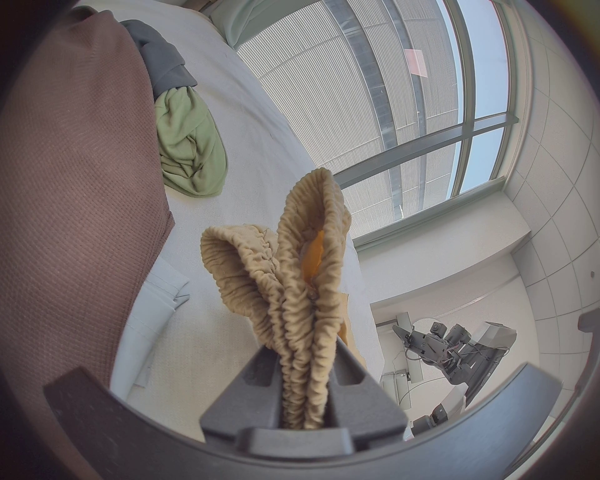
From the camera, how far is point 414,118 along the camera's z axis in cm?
100.5

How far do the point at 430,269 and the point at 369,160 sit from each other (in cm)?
149.4

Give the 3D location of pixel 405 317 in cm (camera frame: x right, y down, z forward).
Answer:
(150.2, 109.5, 191.6)

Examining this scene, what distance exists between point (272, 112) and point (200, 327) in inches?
30.85

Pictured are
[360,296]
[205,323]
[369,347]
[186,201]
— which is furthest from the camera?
[360,296]

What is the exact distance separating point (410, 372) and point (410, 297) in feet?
3.675

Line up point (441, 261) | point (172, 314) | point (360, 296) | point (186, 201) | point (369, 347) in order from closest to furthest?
point (172, 314) → point (186, 201) → point (369, 347) → point (360, 296) → point (441, 261)

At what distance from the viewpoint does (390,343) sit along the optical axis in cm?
204.9

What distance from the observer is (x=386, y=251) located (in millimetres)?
2010

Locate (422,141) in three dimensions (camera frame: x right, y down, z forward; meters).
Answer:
(1.128, -0.908, 1.121)

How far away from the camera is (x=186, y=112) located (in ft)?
0.378

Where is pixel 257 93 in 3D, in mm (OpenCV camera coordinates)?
(-166, -572, 486)

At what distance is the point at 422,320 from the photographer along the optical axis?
1.953m

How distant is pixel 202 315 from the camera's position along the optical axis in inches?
4.63

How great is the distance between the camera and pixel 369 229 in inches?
80.88

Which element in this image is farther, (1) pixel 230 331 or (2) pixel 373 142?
(2) pixel 373 142

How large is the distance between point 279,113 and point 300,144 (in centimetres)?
23.3

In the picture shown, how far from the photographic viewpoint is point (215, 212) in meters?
0.170

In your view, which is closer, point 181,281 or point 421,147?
point 181,281

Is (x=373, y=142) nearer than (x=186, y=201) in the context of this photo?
No

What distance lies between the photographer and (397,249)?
194.2cm

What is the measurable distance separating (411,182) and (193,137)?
2035 mm

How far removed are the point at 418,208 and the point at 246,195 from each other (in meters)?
2.291
